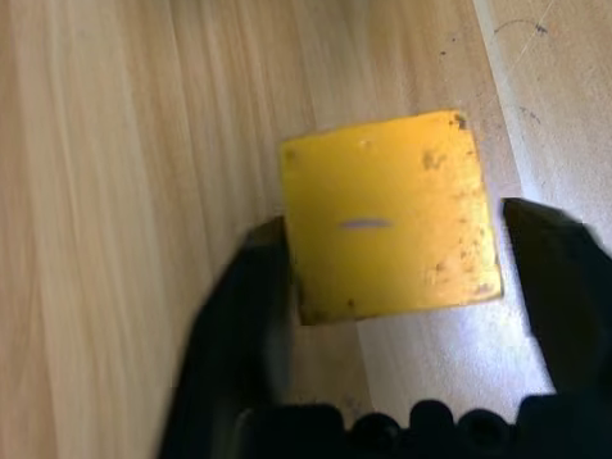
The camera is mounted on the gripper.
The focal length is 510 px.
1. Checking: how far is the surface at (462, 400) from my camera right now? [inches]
Looks like 8.2 in.
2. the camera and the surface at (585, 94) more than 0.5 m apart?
No
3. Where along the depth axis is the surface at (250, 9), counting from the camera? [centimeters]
23.5 cm or so.
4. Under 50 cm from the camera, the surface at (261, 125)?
Yes
